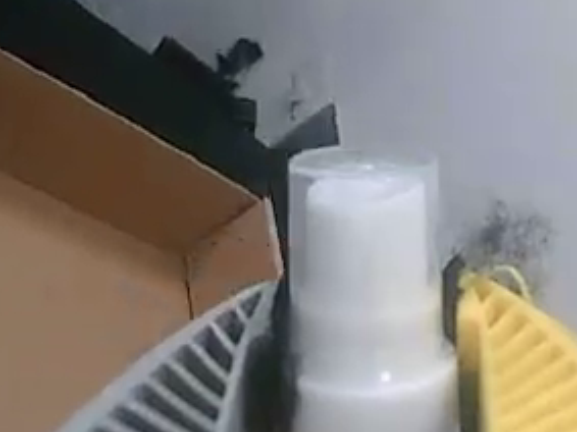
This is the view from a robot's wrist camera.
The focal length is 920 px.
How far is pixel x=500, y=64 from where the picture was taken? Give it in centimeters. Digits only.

113

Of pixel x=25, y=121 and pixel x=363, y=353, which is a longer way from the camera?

pixel x=25, y=121

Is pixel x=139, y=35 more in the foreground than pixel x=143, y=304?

no

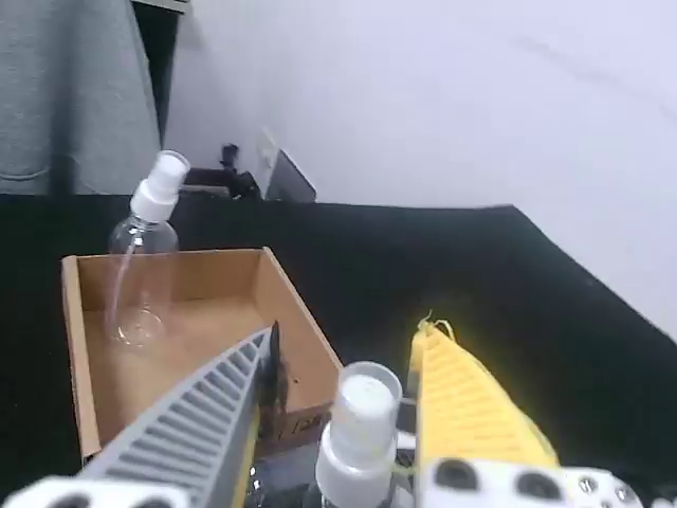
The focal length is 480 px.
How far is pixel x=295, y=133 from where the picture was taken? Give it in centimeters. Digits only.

141

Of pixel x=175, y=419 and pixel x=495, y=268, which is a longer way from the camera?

pixel x=495, y=268

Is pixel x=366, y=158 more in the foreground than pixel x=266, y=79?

yes

